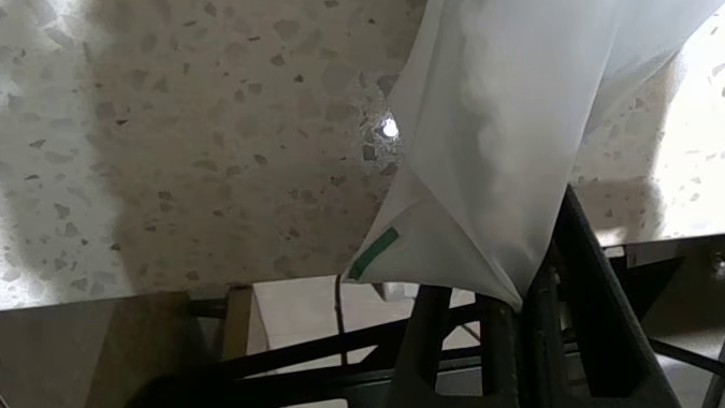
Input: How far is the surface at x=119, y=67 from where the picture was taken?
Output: Roughly 12.7 centimetres.
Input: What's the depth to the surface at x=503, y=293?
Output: Close to 10.8 centimetres.
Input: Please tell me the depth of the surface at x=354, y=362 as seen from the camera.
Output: Estimated at 31.4 centimetres.
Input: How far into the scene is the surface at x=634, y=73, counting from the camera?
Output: I'd say 12.0 centimetres.
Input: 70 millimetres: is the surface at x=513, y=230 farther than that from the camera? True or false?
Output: true
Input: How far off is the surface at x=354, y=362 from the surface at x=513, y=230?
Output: Roughly 22.0 centimetres in a straight line.
